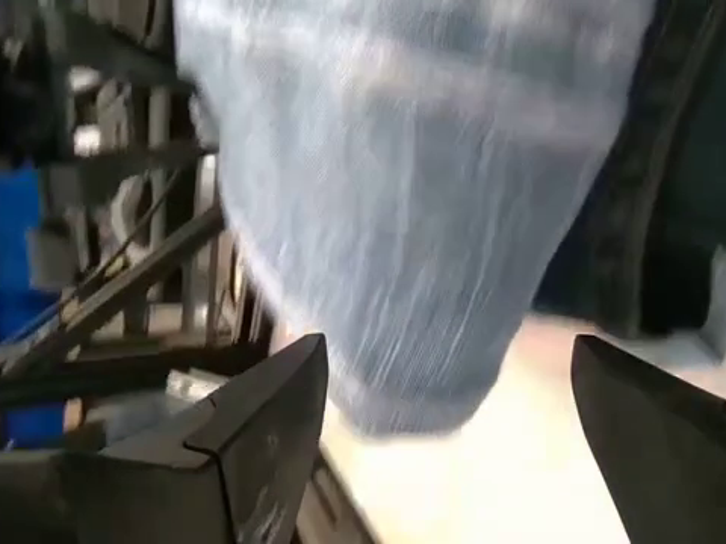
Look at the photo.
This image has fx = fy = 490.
<question>I want to know how far the spot at pixel <183, 426> is from the camera.</question>
<answer>6.6 cm</answer>
<question>What's the depth to the spot at pixel <174, 402>?</question>
<answer>53.3 cm</answer>
<question>So how far away from us is the spot at pixel <129, 281> in this picture?</question>
<answer>46.5 cm</answer>
<question>what is distance of the spot at pixel <602, 490> to the camera</question>
<answer>21.8 cm</answer>
<question>Out of the spot at pixel <150, 292> and the spot at pixel <99, 50>, which one is the farther away?</question>
<answer>the spot at pixel <150, 292></answer>
